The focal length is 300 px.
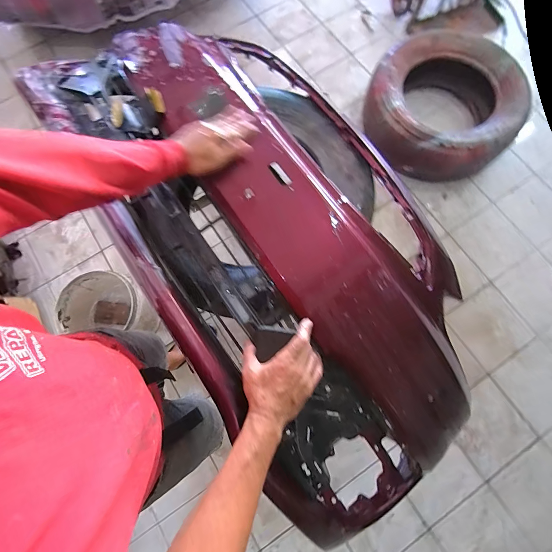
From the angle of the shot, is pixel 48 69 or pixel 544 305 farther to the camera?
pixel 544 305

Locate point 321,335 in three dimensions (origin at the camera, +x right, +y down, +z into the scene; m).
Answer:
(0.079, 0.103, 0.514)

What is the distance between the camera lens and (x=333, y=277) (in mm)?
520

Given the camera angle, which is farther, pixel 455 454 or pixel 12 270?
pixel 12 270

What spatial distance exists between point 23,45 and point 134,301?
182.3cm

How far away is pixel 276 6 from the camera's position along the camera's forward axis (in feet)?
5.98

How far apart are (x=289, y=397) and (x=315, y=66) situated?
196.9 cm

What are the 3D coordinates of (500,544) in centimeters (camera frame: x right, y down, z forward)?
(82.9, 99.3, 109.6)

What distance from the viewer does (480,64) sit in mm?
1371

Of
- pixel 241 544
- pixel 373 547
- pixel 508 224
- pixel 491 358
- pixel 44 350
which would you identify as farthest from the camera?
pixel 508 224

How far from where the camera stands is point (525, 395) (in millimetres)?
1241

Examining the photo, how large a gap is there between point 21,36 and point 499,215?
108.83 inches

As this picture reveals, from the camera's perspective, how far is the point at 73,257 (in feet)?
4.82

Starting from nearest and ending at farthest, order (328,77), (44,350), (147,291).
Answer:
(44,350)
(147,291)
(328,77)

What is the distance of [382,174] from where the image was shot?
2.116 feet

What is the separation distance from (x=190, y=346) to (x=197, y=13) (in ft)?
7.54

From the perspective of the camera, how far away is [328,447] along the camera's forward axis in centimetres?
54.7

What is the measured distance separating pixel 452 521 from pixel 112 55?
1.85 meters

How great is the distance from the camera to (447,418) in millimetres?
592

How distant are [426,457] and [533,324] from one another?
110.3 centimetres

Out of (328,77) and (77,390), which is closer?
(77,390)

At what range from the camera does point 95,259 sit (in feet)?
4.80

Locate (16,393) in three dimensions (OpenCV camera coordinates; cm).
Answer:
(-18.8, 8.5, 21.5)
